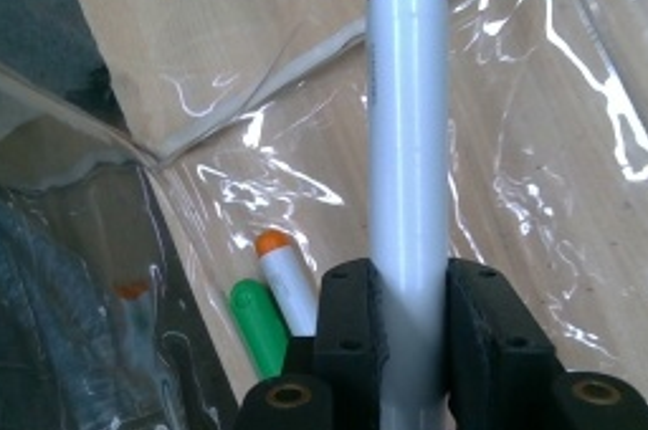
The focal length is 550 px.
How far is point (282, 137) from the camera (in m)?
0.246
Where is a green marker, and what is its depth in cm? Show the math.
Pixel: (256, 312)
Endpoints: (244, 334), (281, 318)
Size in the image = √((281 − 244)² + (334 − 318)²) = 40 px
Actual size ≈ 1.7 cm
Depth = focal length × actual size ÷ size in the image = 550 × 1.7 ÷ 40 = 23.4 cm
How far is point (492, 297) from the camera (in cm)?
9.4
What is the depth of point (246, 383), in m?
0.242
